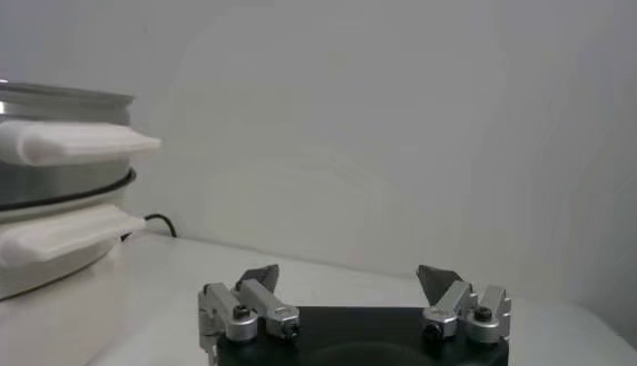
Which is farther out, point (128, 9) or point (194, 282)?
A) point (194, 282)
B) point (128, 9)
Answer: B
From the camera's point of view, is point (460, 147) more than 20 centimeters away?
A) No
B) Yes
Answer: B
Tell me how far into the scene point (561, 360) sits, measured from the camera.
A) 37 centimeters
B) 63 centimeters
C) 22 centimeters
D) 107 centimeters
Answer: A
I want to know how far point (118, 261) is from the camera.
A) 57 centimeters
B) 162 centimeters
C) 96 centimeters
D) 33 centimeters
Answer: D
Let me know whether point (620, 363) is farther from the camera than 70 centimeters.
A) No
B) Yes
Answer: A
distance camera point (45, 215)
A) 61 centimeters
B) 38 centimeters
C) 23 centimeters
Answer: C
